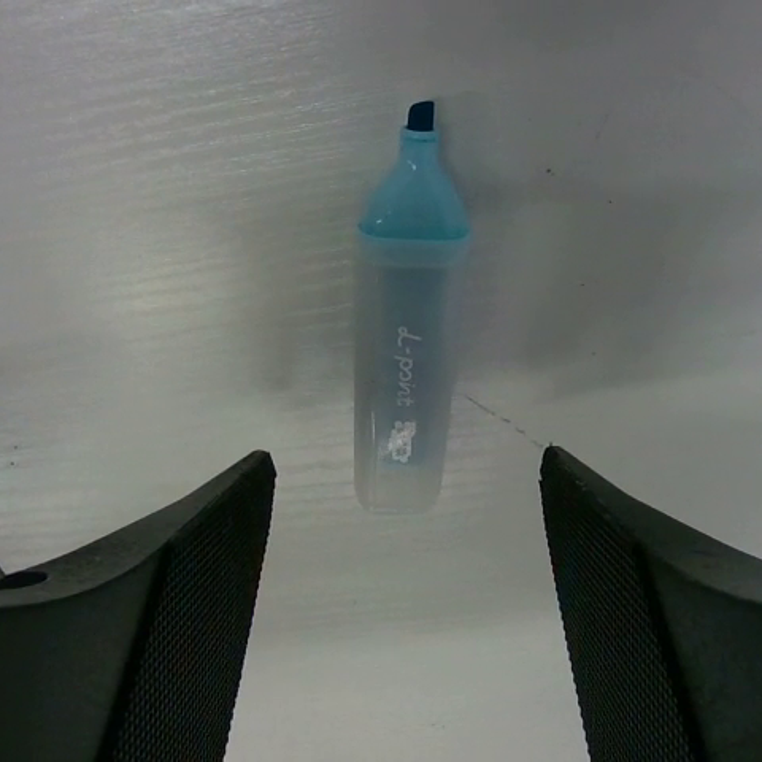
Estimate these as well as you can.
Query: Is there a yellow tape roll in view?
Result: No.
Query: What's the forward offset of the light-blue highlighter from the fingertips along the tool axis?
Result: Roughly 19 mm ahead of the tips.
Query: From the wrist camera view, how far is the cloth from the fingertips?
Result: I can't spot any cloth.
